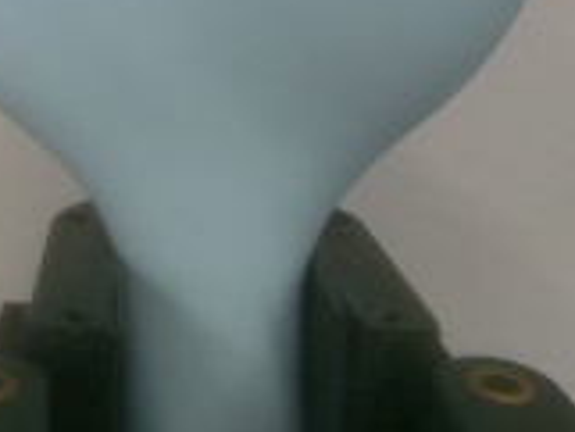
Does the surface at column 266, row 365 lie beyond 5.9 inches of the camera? no
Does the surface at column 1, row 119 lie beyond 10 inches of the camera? no
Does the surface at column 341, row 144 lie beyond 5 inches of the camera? no
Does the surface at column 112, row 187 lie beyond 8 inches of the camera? no
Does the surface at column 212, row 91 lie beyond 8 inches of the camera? no
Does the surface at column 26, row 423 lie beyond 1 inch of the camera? yes
